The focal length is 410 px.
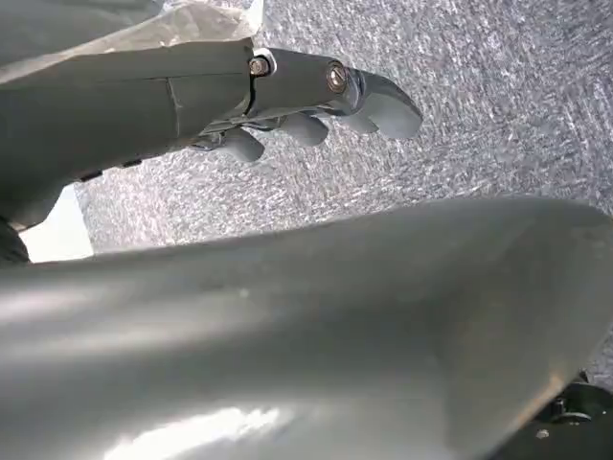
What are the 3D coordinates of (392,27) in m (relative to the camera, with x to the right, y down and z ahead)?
(0.130, -0.308, 0.623)

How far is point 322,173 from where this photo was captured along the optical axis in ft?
2.52

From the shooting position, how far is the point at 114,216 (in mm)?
1366

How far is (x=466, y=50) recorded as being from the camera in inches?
22.05

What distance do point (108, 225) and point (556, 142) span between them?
134.4 cm

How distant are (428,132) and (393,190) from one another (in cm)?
10.7

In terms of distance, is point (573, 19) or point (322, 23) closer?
point (573, 19)

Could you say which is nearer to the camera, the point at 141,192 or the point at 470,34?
the point at 470,34

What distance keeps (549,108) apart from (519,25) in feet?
0.37

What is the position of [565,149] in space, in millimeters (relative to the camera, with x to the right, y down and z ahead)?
(319, -100, 505)

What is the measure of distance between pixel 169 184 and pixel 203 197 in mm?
158

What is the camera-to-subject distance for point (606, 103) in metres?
0.47

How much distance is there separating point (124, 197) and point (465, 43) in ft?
3.59

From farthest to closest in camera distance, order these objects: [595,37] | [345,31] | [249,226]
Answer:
[249,226] > [345,31] > [595,37]

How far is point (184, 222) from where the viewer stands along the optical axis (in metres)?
1.10

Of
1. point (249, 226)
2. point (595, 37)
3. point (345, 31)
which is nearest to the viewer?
point (595, 37)

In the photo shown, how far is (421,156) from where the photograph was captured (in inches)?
24.87

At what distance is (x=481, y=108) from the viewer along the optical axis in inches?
22.08

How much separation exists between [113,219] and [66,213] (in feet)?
0.82

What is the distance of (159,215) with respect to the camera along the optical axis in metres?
1.18

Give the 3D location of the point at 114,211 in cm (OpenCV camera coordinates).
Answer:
(-64.1, -6.2, 135.8)

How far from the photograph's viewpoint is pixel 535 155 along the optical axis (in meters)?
0.53

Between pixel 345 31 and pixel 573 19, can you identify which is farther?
pixel 345 31
